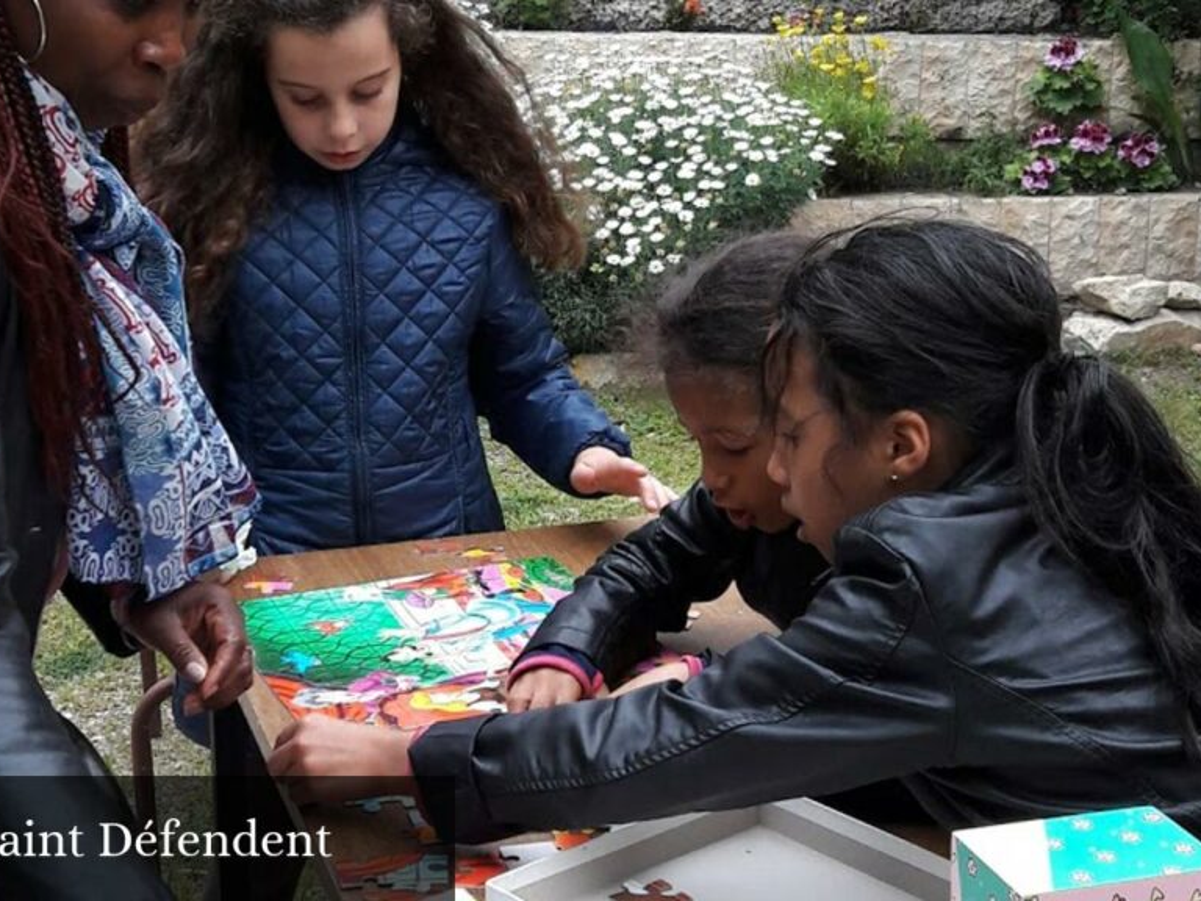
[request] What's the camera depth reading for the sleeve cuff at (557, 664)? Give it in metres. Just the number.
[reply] 2.41
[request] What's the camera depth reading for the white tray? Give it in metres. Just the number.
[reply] 2.09
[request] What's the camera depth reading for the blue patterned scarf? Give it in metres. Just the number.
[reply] 2.12
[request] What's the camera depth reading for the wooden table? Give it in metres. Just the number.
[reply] 2.82
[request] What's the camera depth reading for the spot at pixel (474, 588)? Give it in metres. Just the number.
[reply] 2.73
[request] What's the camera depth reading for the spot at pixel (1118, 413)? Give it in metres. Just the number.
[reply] 2.10
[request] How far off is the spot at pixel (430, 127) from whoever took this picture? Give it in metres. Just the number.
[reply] 3.16
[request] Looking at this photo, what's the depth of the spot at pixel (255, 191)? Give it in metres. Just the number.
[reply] 3.08
